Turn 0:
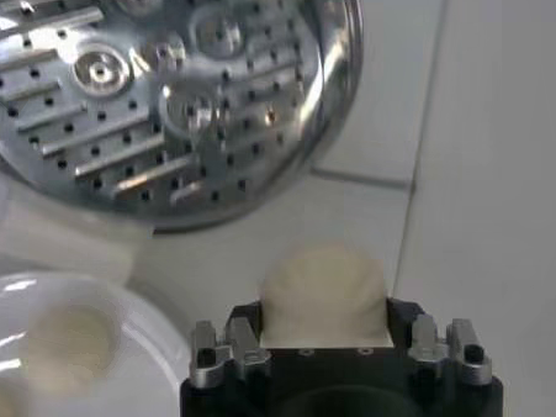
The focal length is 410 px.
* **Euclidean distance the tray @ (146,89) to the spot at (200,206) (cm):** 10.3
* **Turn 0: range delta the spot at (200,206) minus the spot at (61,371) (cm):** -7.9
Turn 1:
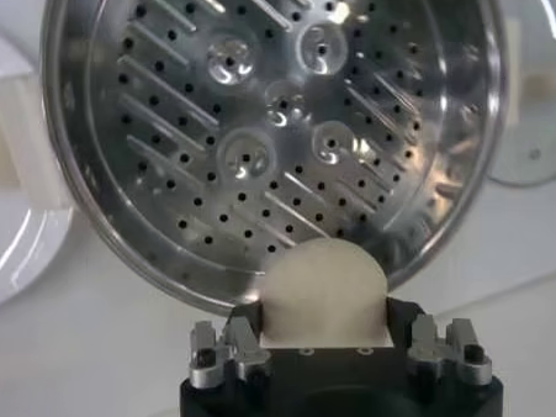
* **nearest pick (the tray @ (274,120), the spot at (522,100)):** tray @ (274,120)
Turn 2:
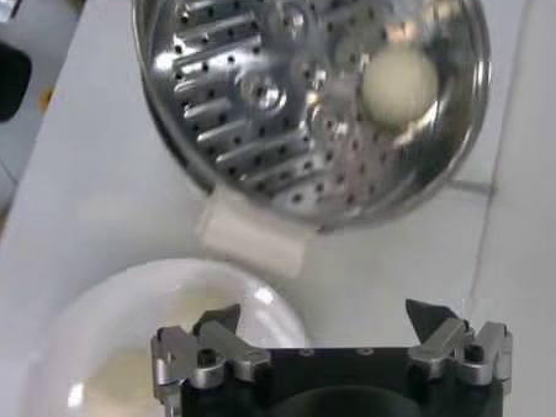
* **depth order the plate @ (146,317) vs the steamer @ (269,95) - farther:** plate
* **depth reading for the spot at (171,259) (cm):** 46.4
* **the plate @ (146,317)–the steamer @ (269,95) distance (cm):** 28.0
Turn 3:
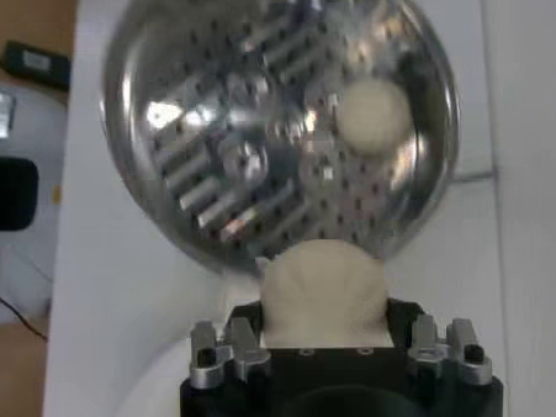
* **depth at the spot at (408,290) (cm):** 53.0
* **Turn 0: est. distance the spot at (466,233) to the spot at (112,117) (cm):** 46.0
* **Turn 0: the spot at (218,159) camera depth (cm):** 34.6
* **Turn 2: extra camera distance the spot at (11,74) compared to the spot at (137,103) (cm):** 39.6
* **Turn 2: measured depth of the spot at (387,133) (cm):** 39.7
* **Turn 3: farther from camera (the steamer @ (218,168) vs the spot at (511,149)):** spot at (511,149)
